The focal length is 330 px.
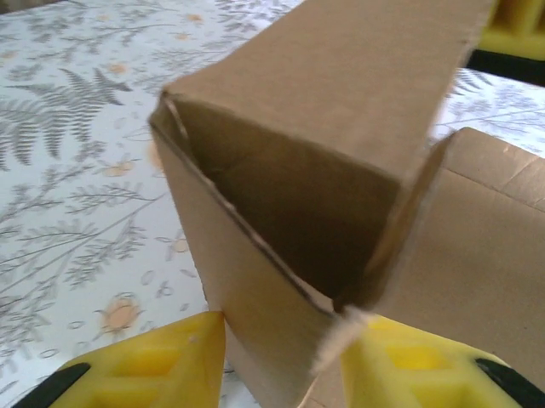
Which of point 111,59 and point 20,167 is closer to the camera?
point 20,167

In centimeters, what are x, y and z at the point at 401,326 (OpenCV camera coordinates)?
(3.0, 2.9, 7.7)

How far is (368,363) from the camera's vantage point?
0.212 ft

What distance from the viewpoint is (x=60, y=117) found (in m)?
0.251

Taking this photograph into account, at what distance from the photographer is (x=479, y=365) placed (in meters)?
0.061

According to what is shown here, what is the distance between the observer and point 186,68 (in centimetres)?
30.1

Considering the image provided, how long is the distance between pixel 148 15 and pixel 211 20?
0.068 metres

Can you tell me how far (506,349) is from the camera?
174mm

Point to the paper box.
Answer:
[324,102]

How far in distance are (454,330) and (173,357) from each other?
0.543ft

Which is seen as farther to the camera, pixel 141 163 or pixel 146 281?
pixel 141 163

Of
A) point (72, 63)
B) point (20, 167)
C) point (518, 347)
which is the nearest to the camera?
point (518, 347)

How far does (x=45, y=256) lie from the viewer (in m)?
0.185

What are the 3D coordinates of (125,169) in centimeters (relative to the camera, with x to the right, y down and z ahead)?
(-10.3, -2.4, 22.6)

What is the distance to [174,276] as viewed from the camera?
184 millimetres

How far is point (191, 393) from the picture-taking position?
64 mm

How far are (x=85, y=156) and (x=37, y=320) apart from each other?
0.371 feet

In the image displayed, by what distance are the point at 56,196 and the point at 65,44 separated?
187 mm
